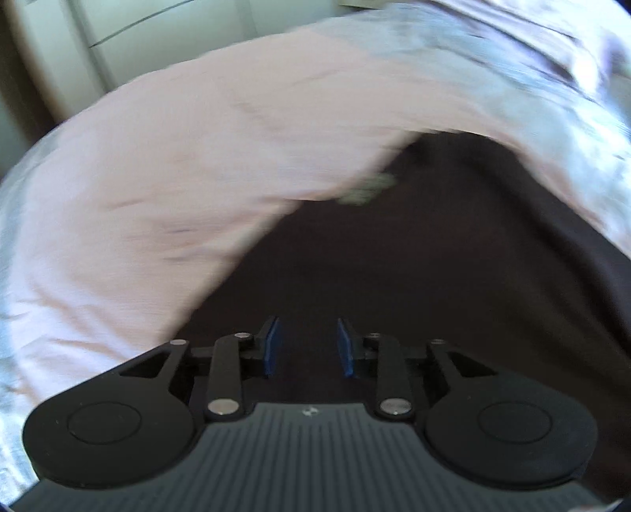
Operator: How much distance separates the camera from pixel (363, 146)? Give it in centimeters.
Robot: 33.2 cm
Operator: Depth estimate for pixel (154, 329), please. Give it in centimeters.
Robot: 22.8 cm
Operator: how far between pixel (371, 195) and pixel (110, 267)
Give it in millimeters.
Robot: 283 mm
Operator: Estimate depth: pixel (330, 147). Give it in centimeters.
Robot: 33.6 cm
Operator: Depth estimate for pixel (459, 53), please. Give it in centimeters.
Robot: 52.2 cm
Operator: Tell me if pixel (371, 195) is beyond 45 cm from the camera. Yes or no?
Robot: no
